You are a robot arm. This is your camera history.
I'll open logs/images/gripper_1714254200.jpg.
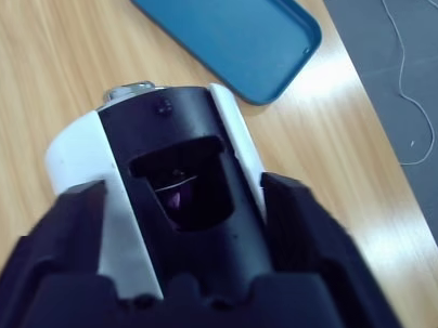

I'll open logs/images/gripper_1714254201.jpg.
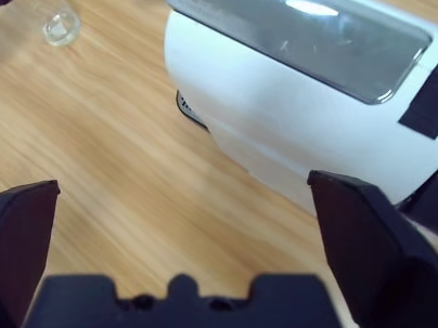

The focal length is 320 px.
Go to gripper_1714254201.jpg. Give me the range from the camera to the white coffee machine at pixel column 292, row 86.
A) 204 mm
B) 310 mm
A) 204 mm
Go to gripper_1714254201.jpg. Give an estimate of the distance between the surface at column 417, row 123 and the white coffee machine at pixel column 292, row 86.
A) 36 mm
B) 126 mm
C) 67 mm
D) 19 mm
C) 67 mm
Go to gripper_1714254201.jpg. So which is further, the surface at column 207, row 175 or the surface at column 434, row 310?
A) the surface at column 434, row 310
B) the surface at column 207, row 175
B) the surface at column 207, row 175
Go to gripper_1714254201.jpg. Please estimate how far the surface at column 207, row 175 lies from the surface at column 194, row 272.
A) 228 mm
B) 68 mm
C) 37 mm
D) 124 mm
D) 124 mm
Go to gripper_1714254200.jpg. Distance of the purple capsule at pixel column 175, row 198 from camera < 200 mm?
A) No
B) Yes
B) Yes
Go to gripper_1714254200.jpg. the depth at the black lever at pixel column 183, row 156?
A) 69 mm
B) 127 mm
B) 127 mm
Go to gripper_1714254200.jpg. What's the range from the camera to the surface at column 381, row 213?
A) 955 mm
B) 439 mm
B) 439 mm
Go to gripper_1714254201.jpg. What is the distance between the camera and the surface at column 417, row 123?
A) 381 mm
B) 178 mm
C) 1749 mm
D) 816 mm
B) 178 mm
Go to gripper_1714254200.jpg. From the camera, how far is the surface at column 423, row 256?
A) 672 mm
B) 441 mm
B) 441 mm
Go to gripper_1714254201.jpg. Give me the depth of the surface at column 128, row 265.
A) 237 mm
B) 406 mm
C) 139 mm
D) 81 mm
B) 406 mm
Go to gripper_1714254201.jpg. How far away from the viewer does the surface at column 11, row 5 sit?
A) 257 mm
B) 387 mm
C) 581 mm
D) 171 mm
C) 581 mm
